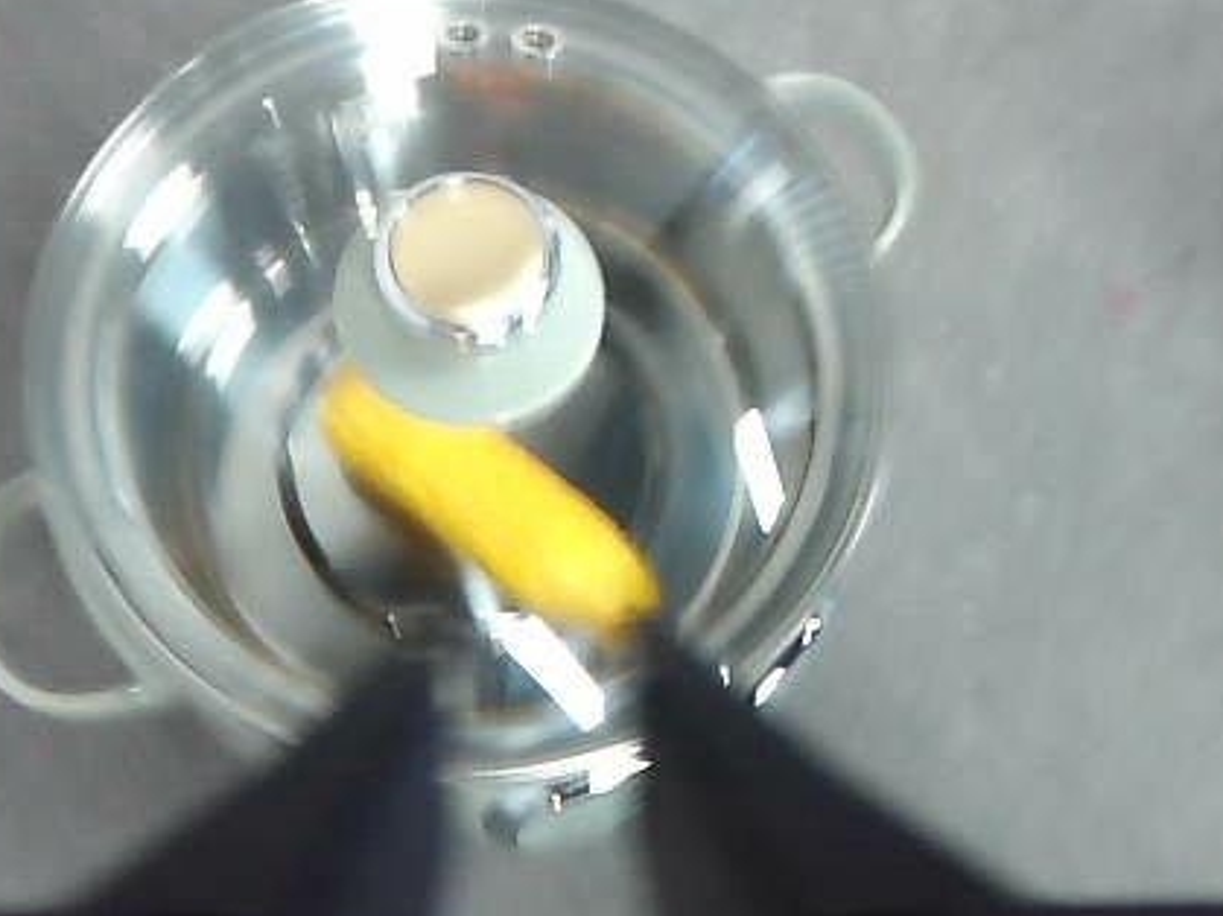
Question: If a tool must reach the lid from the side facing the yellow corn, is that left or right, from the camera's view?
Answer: right

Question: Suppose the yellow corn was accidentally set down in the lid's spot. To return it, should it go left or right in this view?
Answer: right

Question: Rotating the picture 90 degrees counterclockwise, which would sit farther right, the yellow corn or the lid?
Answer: the yellow corn

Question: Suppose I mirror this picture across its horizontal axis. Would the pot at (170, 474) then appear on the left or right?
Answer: left

